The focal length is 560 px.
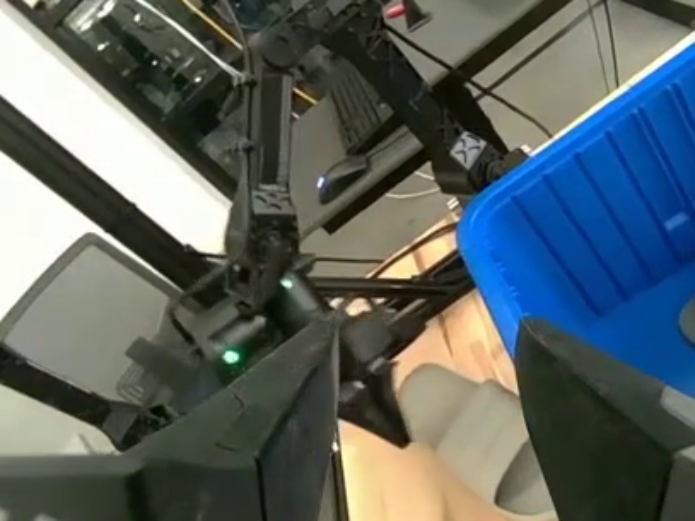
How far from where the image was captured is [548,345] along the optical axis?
0.293ft

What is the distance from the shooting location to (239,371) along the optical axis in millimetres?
500

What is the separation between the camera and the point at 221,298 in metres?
0.553

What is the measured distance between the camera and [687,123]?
453mm

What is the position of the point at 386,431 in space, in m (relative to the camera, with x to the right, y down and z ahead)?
(0.037, 0.157, 0.514)

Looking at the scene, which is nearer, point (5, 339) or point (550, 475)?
point (550, 475)

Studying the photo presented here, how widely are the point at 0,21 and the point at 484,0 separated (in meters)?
3.355

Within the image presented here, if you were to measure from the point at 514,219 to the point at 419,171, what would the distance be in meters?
0.538

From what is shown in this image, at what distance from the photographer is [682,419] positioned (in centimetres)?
6.5

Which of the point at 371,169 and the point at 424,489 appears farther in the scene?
the point at 371,169

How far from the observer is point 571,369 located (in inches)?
3.18

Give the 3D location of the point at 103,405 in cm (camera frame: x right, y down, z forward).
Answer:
(-33.8, 20.2, 79.7)

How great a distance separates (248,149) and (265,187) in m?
0.038

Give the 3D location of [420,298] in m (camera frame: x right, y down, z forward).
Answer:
(0.099, 0.050, 0.739)

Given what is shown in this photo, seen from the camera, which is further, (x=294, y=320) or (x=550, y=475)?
(x=294, y=320)

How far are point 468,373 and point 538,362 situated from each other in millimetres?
581

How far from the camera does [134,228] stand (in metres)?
0.650

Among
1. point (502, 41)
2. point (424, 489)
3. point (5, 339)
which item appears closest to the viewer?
point (424, 489)

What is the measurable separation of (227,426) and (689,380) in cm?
51.9

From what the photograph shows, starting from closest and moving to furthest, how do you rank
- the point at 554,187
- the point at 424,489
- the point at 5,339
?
the point at 554,187, the point at 424,489, the point at 5,339

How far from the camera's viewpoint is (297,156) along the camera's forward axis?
1.369 m

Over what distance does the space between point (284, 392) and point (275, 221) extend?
442 mm

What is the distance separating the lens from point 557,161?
47.1 cm
